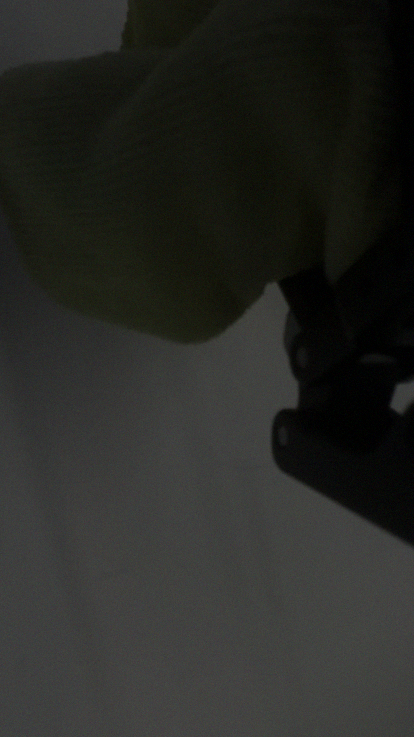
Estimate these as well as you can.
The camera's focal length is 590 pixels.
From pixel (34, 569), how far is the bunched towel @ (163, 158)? roughly 207 millimetres
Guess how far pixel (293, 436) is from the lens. roughly 126 millimetres
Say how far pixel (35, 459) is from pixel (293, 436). roughly 159 millimetres
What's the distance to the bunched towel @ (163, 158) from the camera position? roughly 100 millimetres
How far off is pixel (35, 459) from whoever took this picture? roughly 253 millimetres
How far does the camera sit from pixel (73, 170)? roughly 108 millimetres
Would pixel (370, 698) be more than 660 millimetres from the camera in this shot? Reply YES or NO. NO
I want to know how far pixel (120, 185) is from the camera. roughly 104 millimetres
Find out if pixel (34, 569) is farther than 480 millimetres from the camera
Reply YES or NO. NO
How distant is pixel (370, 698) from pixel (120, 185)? roughly 345 millimetres
